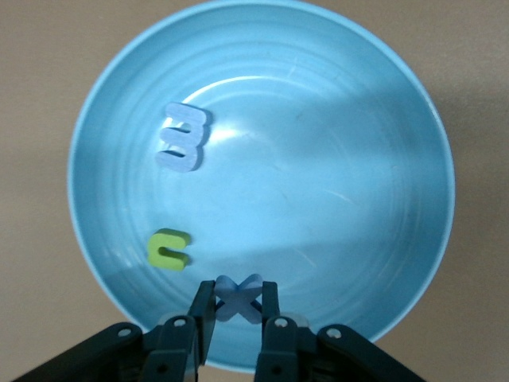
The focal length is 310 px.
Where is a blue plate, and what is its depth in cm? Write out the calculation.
Location: (334, 159)
Opposite edges: (69, 157), (454, 176)
Size in the image = √((454 - 69)² + (176 - 157)²) = 385 px
Real size ≈ 19.2 cm
Distance = focal length · real size / size in the image = 310 · 19.2 / 385 = 15.5 cm
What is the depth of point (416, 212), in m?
0.161
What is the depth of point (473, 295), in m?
0.184
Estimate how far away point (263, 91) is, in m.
0.165
